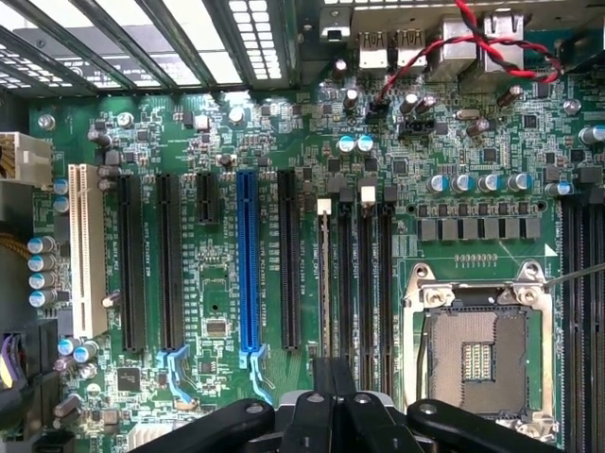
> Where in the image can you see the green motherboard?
x=216, y=152
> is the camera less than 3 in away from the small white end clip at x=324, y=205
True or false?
false
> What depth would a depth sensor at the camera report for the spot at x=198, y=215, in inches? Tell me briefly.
Relative to the camera, the spot at x=198, y=215 sits at a depth of 7.2 in.
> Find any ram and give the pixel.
x=326, y=283
